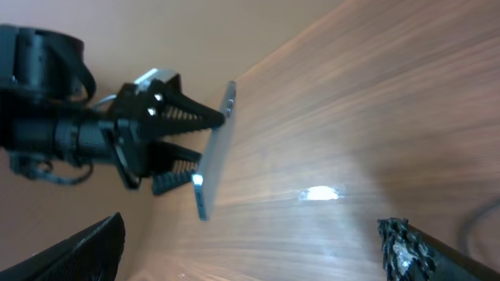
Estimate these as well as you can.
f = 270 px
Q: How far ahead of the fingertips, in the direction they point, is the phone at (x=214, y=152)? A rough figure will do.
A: 6 inches
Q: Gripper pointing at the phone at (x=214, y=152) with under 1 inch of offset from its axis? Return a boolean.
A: false
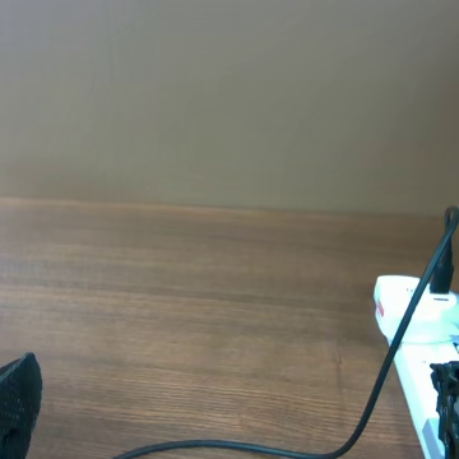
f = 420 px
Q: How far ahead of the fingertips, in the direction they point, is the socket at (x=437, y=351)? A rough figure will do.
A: 7 inches
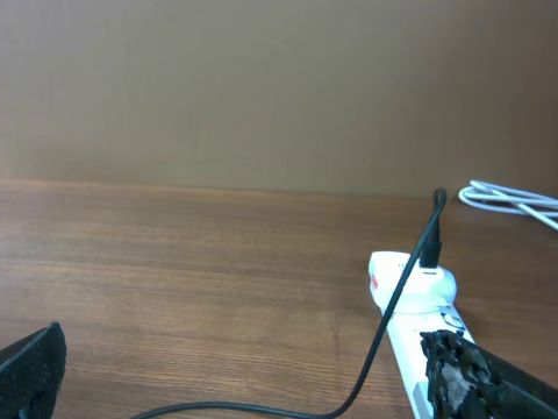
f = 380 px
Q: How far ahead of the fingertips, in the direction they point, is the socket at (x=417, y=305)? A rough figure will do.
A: 8 inches
